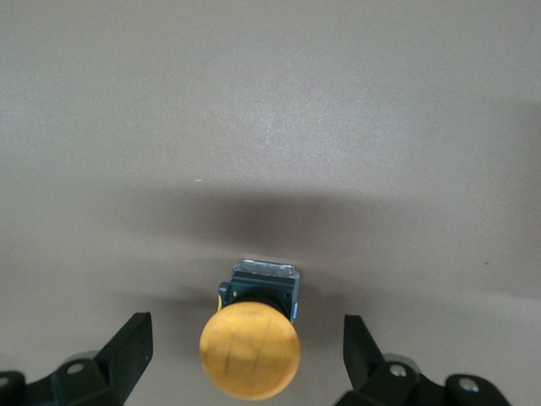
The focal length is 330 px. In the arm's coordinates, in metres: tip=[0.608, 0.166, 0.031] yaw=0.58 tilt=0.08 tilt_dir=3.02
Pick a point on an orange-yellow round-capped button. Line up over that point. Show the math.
Orange-yellow round-capped button: at (248, 344)
Where the gripper would land: (251, 323)
Gap right in the picture ≈ 0.004 m
Gap up in the picture ≈ 0.010 m, after correcting for the viewing angle (in raw pixels, the point is below the landing spot)
Picture right, in the arm's axes = (cos(yaw), sin(yaw)) = (cos(0.58), sin(0.58)) = (0.836, 0.548)
Picture up, in the arm's axes = (-sin(yaw), cos(yaw)) = (-0.548, 0.836)
Move = gap right × picture right + gap up × picture up = 0.004 × (0.836, 0.548) + 0.010 × (-0.548, 0.836) = (-0.002, 0.011) m
Goal = tip + move = (0.608, 0.166) + (-0.002, 0.011) = (0.606, 0.177) m
Length of the move = √((-0.002)² + 0.011²) = 0.011 m
Lined up before the move (within 0.02 m)? 0.011 < 0.02, so yes
